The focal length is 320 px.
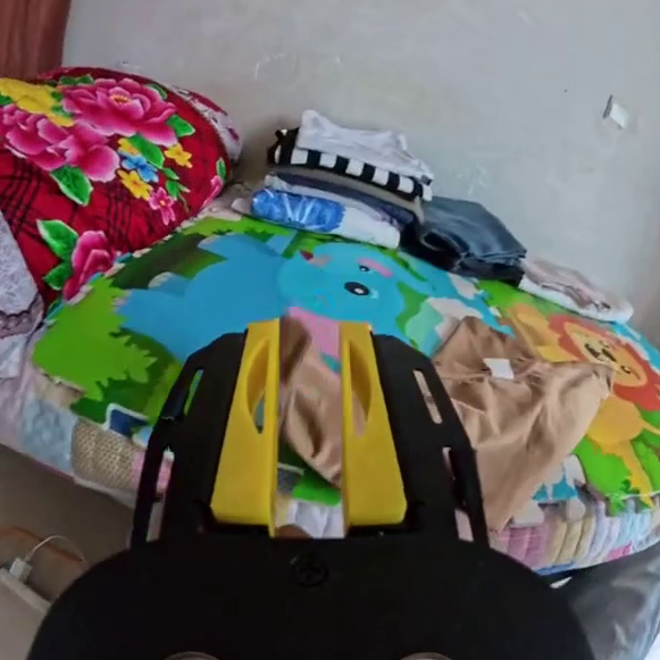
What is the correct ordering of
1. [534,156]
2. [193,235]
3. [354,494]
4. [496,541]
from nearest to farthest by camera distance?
1. [354,494]
2. [496,541]
3. [193,235]
4. [534,156]

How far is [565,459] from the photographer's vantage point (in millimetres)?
384

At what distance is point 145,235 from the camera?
1.794 ft

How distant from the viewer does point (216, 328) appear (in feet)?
1.479

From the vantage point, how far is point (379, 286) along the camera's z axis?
0.706 m

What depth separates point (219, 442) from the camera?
0.074m

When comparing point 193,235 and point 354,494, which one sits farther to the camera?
point 193,235

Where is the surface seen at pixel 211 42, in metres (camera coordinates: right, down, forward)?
(-0.433, -1.072, 0.846)

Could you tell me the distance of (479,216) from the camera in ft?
3.407

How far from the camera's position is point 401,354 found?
0.103 m

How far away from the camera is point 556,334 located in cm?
72.4

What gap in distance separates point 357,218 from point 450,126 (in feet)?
1.970

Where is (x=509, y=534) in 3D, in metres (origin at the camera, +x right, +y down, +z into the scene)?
(0.223, 0.253, 0.314)

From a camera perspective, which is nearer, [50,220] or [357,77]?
[50,220]

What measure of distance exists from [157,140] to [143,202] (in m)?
0.260

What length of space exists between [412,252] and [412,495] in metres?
0.932

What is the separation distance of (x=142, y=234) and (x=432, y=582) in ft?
2.148

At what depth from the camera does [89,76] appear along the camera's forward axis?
59.1cm

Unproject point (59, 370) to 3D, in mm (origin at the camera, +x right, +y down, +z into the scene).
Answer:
(-338, 55, 312)

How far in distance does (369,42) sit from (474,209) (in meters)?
0.726

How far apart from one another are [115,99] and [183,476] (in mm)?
995

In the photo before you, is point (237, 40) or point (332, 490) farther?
point (237, 40)

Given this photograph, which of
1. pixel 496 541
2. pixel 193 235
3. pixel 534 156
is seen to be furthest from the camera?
pixel 534 156
